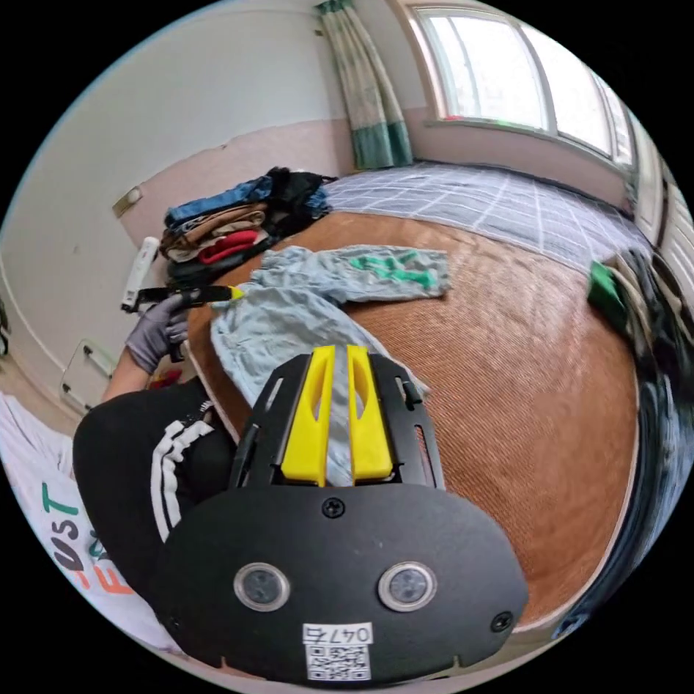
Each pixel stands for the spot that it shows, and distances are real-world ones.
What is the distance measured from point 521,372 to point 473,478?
0.18 m

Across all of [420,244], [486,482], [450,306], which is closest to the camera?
[486,482]

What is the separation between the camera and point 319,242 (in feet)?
2.19

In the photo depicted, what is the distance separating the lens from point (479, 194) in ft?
2.43

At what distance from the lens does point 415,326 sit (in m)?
0.36

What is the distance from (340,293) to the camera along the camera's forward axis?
16.88 inches

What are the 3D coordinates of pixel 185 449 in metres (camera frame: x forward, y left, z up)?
(0.248, 0.263, -0.164)

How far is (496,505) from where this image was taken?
16.6 cm

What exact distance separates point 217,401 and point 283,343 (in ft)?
0.63

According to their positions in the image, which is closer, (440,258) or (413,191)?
(440,258)

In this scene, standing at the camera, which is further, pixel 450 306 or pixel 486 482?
pixel 450 306

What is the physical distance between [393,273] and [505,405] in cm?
35.4

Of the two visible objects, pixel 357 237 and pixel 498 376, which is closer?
pixel 498 376

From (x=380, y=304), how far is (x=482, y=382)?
9.60 inches

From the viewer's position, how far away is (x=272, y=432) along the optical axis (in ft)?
0.23

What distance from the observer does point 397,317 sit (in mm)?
383

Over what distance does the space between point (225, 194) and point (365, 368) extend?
0.85m

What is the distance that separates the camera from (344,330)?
36.1 centimetres

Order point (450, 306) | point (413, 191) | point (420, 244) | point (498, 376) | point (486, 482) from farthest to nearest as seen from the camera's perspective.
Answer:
1. point (413, 191)
2. point (420, 244)
3. point (450, 306)
4. point (498, 376)
5. point (486, 482)

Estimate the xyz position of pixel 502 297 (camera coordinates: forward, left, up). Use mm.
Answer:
(353, -327, 107)

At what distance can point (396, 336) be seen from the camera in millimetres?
358

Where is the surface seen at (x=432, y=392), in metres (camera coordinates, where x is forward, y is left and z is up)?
(0.283, -0.125, -0.066)

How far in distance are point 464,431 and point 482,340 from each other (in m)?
0.16
